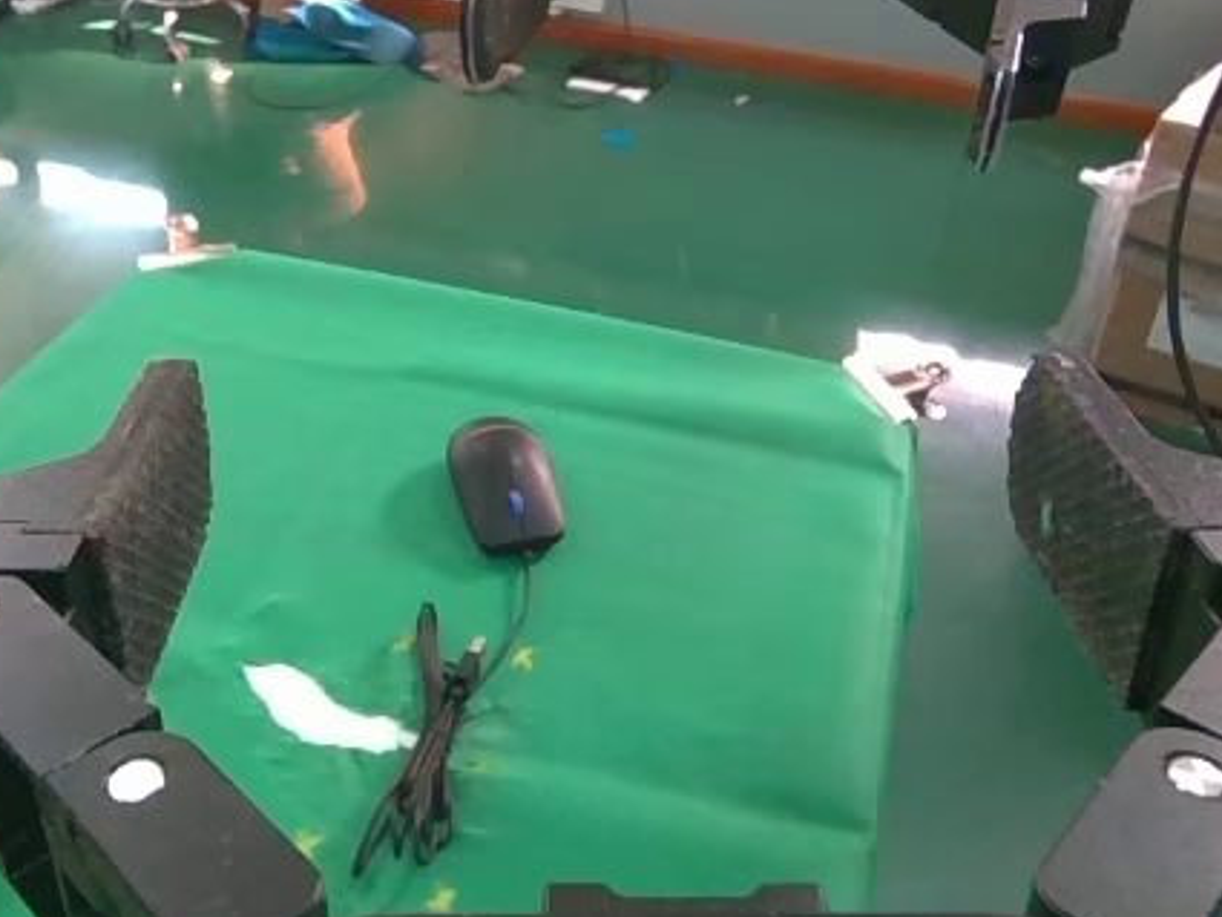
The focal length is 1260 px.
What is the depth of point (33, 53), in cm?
341.6
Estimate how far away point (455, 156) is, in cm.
299.5
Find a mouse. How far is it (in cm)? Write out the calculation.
Position in the image: (504, 484)
Opposite edges: (459, 502), (556, 474)
Size in the image = √((556 - 459)² + (502 - 474)²) = 101 px
Physical size ≈ 5.8 cm
Depth = focal length × physical size / size in the image = 1260 × 5.8 / 101 = 72.4 cm
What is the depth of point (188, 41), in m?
3.529
